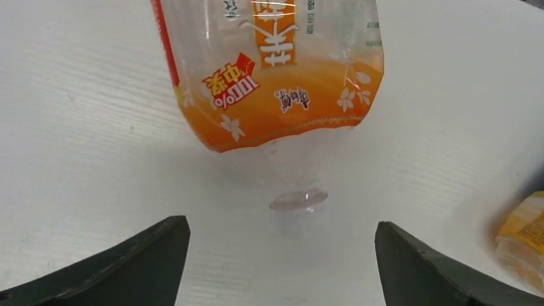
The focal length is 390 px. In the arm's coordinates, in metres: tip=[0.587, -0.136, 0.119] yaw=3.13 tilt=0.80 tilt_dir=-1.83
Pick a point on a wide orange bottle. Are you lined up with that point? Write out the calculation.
Wide orange bottle: pixel (266, 39)
Spot straight below the gripper: (250, 192)
Offset right in the image ≈ -0.003 m
Offset up in the image ≈ 0.074 m
Image right, in the arm's axes = (cos(yaw), sin(yaw)) = (cos(3.13), sin(3.13)) = (-1.000, 0.012)
Image up, in the arm's axes = (-sin(yaw), cos(yaw)) = (-0.012, -1.000)
Move = offset right · image right + offset up · image up = -0.003 · (-1.000, 0.012) + 0.074 · (-0.012, -1.000) = (0.002, -0.074) m
Target = tip + move = (0.587, -0.136) + (0.002, -0.074) = (0.589, -0.210) m
Length of the move = √(0.002² + (-0.074)²) = 0.074 m
Lined up (within 0.02 m)? 0.074 ≥ 0.02, so no
